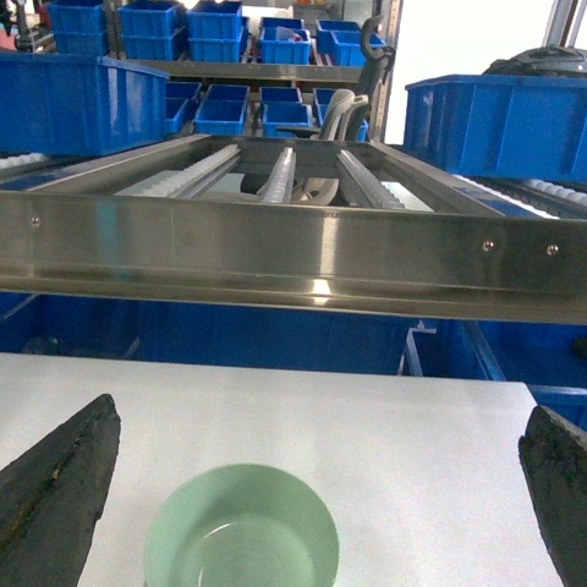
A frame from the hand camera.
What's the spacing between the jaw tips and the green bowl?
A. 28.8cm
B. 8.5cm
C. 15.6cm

A

